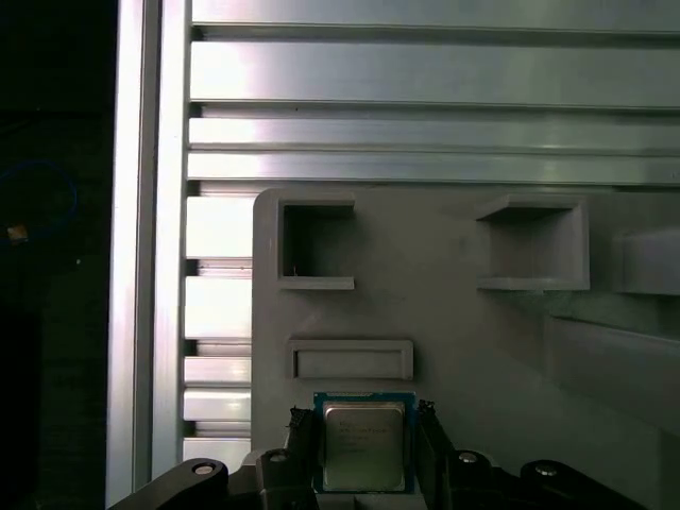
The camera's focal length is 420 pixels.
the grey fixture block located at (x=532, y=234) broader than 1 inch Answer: yes
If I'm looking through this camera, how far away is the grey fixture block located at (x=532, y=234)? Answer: 20.0 centimeters
